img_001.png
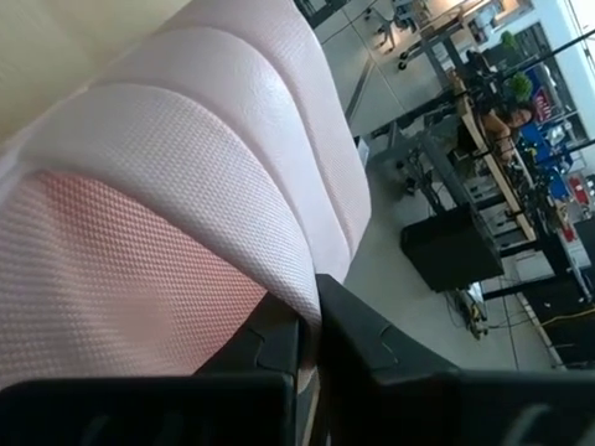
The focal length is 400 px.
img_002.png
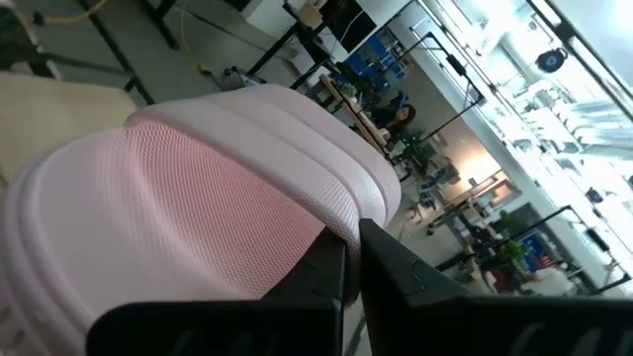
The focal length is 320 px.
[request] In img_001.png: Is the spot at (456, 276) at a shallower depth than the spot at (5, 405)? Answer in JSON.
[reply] {"estimate": false}
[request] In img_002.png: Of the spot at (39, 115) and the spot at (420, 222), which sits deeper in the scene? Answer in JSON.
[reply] {"estimate": "spot at (420, 222)"}
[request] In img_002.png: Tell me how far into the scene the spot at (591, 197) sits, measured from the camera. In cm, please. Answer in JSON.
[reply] {"estimate_cm": 369.6}
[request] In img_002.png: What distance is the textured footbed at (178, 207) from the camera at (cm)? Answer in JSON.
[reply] {"estimate_cm": 12.9}
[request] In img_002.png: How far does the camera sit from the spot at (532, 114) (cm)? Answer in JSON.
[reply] {"estimate_cm": 414.7}
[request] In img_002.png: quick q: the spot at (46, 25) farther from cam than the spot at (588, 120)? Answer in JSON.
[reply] {"estimate": false}
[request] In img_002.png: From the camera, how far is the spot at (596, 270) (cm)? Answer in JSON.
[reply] {"estimate_cm": 345.5}
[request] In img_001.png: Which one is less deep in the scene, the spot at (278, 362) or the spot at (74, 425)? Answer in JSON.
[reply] {"estimate": "spot at (74, 425)"}
